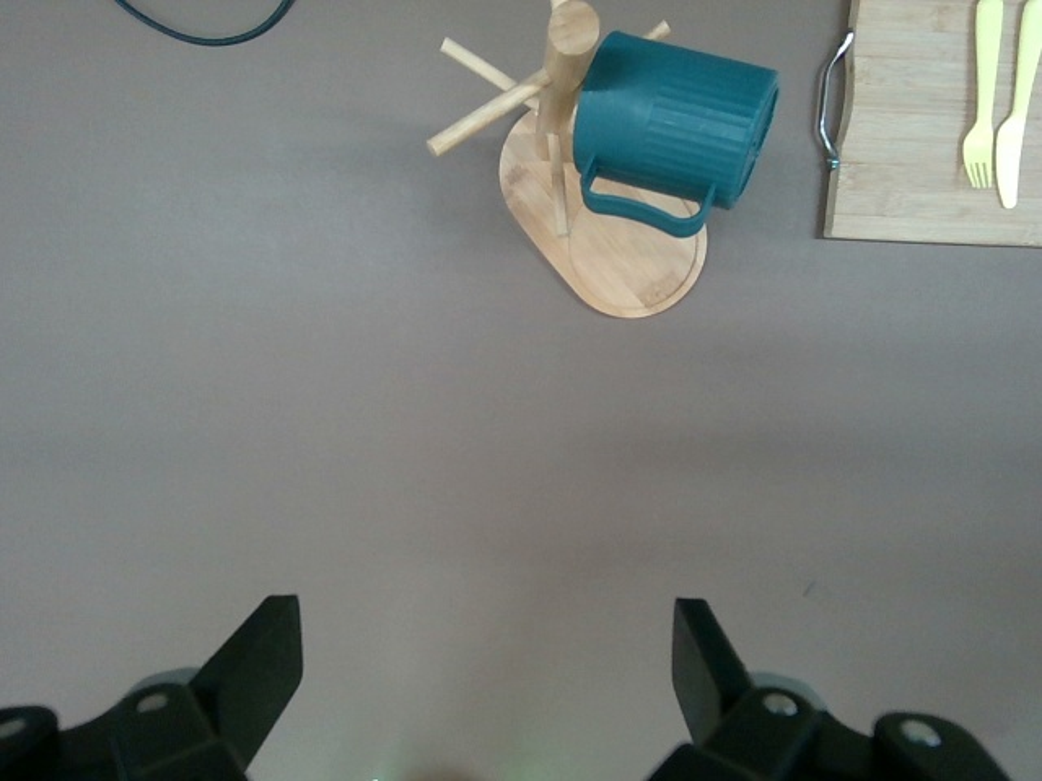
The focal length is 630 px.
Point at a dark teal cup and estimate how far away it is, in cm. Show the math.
Position in the image: (671, 117)
Edge pixels: (576, 116), (755, 161)
Apparent size = √((755 − 576)² + (161 − 116)²) = 185 px
Physical size ≈ 9.9 cm
Depth = focal length × physical size / apparent size = 630 × 9.9 / 185 = 33.7 cm
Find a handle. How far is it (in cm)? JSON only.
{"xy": [849, 39], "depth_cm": 55.1}
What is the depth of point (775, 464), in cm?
63.7
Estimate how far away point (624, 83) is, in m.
0.328
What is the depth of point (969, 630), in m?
0.674
